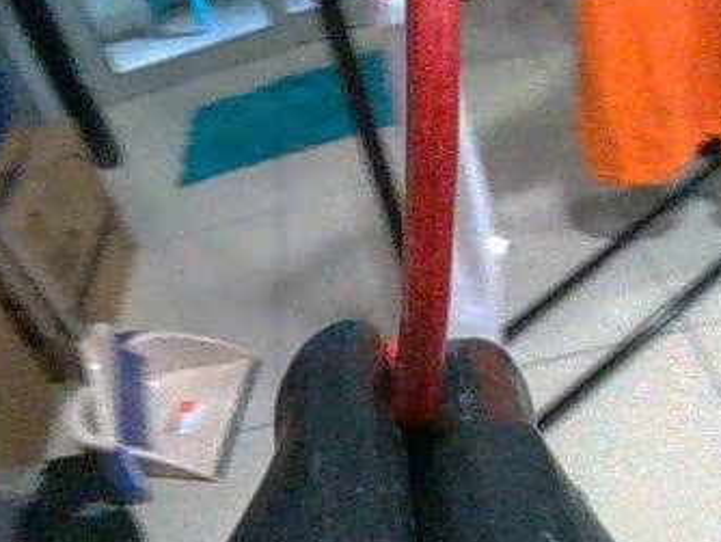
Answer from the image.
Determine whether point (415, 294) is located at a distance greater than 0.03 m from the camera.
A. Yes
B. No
A
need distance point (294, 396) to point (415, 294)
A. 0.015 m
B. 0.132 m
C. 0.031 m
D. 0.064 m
A
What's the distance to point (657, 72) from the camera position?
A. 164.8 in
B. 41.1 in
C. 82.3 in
B
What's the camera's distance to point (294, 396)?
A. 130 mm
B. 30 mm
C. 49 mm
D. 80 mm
D
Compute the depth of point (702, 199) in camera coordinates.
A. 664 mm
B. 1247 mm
B
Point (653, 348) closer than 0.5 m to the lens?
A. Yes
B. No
B
